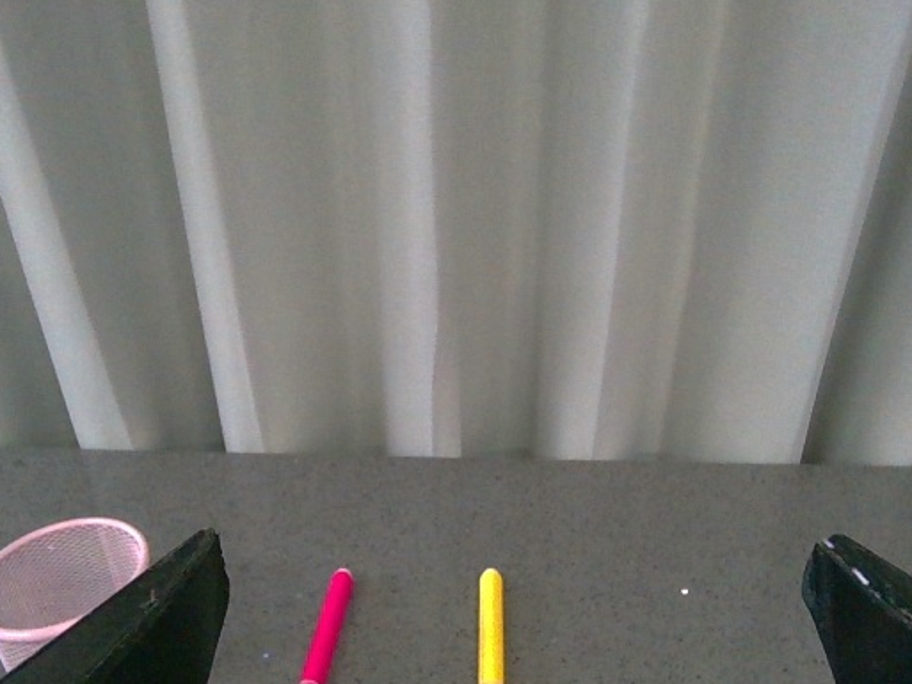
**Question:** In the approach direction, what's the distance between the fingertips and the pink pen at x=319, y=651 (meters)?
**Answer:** Around 0.226m

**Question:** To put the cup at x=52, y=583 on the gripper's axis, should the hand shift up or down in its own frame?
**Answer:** Down

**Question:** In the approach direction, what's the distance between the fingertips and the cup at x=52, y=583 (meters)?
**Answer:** Around 0.215m

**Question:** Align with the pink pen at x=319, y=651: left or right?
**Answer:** Left

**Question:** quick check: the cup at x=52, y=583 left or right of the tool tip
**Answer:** Left

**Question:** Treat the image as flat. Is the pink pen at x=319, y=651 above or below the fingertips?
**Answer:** Below

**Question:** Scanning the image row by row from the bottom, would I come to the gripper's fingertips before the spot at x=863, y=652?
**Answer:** No

